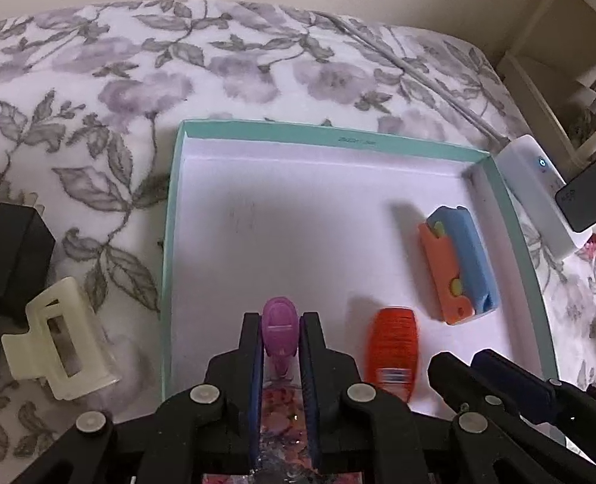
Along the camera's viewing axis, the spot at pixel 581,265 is 10.8 inches out.
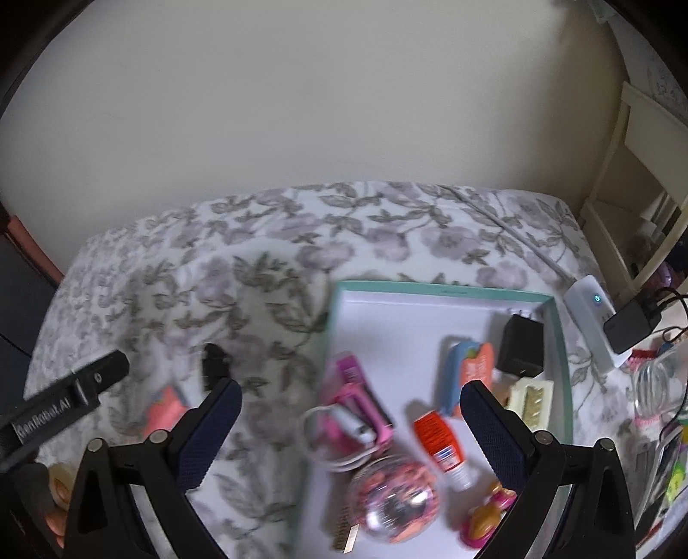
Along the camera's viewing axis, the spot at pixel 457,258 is 11.4 inches out.
